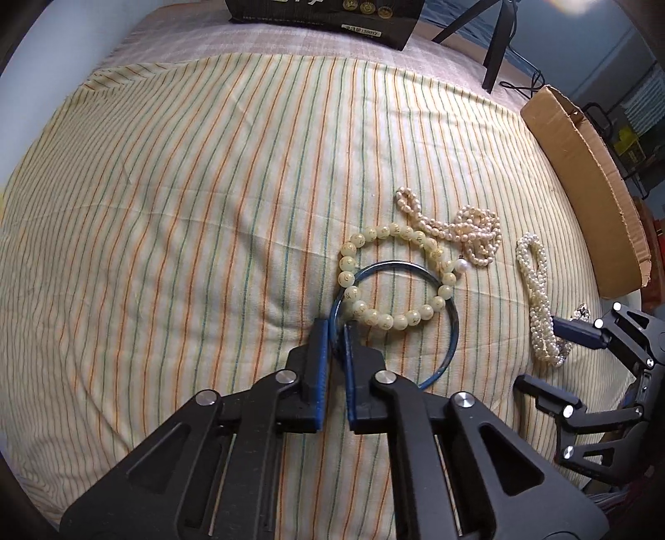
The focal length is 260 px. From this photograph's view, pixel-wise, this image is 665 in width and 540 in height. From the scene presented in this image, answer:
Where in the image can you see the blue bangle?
(454, 327)

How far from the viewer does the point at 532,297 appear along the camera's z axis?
5.60 inches

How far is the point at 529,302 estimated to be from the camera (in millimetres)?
142

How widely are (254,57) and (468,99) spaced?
0.213 m

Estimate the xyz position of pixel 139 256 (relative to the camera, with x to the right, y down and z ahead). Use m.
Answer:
(-0.103, -0.003, 0.108)

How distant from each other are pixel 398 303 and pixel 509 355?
8.8cm

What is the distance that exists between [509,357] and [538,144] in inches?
10.24

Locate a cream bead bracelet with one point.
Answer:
[374, 320]

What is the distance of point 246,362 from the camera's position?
106 mm

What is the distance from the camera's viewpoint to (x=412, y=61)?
21.2 centimetres

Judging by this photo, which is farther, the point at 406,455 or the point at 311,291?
the point at 311,291

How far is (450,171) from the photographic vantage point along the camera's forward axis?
160mm

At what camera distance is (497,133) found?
19.1 centimetres

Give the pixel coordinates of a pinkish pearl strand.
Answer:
[474,236]

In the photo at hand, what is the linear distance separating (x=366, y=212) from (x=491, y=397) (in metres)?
0.136

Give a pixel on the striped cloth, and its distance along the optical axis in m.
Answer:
[187, 207], 0.120 m

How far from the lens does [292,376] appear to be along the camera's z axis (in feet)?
0.256

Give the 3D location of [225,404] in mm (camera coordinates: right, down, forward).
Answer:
(-34, 45, 67)

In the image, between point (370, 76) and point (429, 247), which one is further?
point (370, 76)

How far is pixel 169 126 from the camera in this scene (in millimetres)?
132

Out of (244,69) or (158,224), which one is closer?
(158,224)
